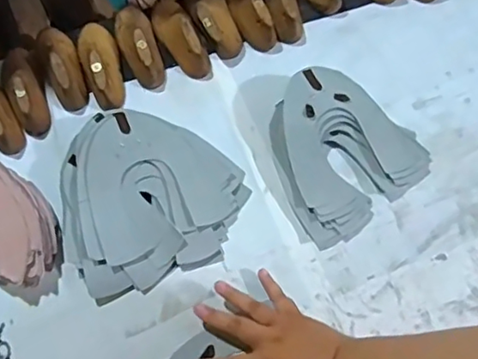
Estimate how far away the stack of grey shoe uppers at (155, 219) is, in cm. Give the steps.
Edge pixels: (107, 112), (107, 302)
Actual span ~ 22.7 cm
Span in the image = 302 - 112 = 190 px
Focal length ~ 570 px
Distance = focal length * actual span / span in the image = 570 * 22.7 / 190 = 68.1 cm
